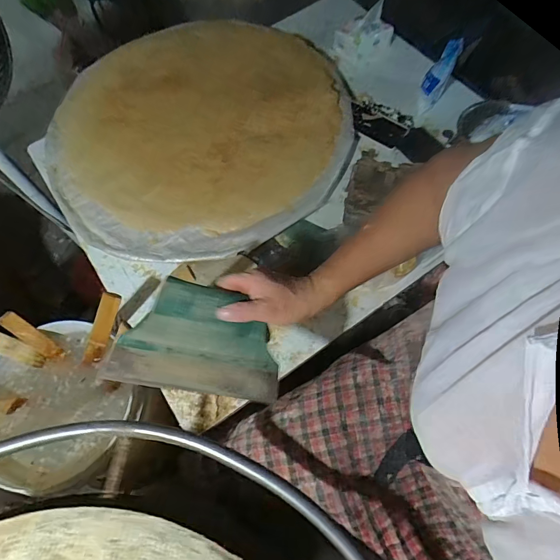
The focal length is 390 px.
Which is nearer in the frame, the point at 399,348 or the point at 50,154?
the point at 399,348

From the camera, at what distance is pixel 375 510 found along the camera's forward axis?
0.538 metres

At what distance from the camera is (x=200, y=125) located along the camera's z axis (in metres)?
0.860

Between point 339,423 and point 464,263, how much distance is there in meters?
0.321

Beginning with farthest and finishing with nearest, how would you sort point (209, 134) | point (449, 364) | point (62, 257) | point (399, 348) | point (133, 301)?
point (62, 257), point (209, 134), point (133, 301), point (399, 348), point (449, 364)

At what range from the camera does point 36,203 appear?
107.2cm

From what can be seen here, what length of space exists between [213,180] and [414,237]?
19.21 inches

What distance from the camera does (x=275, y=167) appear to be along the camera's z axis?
0.806 meters

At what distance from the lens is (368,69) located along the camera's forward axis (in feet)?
3.101

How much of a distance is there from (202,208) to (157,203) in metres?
0.094

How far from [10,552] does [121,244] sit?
1.620 feet

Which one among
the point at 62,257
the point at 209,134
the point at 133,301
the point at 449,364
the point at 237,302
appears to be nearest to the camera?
the point at 449,364

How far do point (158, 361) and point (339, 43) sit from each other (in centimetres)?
94.0

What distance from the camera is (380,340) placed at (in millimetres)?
630

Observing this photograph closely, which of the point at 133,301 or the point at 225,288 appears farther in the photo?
the point at 133,301

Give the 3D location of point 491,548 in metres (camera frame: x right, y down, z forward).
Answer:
(0.164, 0.207, 0.301)

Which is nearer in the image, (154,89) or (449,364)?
(449,364)

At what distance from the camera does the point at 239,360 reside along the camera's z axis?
464 mm

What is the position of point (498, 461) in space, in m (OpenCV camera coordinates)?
(0.161, 0.134, 0.287)

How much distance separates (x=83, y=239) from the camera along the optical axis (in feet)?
2.548

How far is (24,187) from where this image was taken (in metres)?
1.021

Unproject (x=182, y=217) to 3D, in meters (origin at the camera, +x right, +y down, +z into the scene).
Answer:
(-0.200, -0.127, 0.797)

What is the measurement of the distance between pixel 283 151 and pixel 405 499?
67.1 cm
